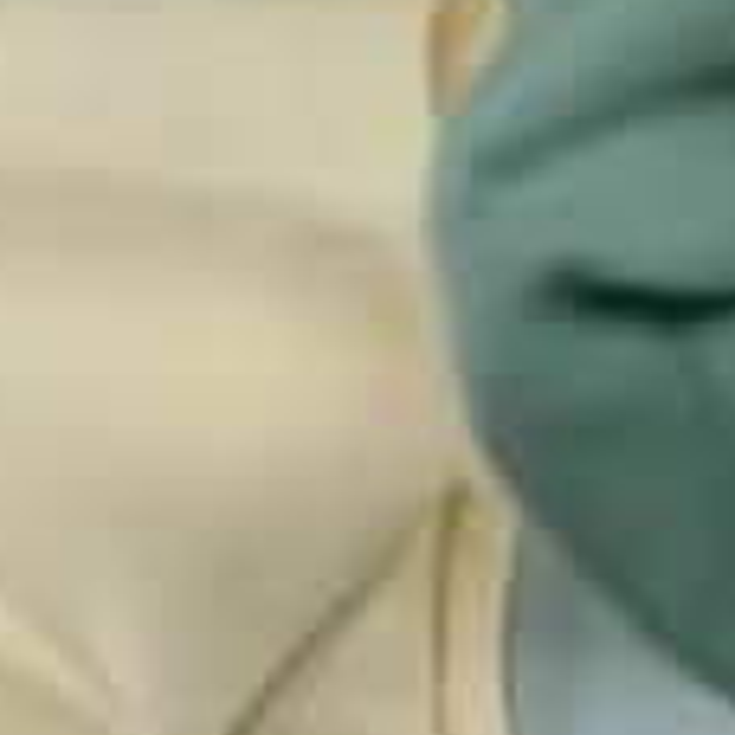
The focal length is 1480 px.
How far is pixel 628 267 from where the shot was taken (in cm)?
21.1

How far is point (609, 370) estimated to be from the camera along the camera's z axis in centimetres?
21.9

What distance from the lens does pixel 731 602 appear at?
22.1 cm

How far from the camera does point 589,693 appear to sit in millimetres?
238

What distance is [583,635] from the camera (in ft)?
0.768

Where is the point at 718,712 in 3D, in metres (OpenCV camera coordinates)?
(0.053, 0.052, 0.229)

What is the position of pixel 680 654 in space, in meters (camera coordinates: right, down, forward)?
(0.047, 0.043, 0.228)

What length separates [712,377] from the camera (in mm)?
214

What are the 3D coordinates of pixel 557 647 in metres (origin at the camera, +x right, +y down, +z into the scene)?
(0.030, 0.044, 0.237)

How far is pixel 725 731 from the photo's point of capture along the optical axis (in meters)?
0.230

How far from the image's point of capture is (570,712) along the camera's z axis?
0.240 metres

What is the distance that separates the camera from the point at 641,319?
215mm
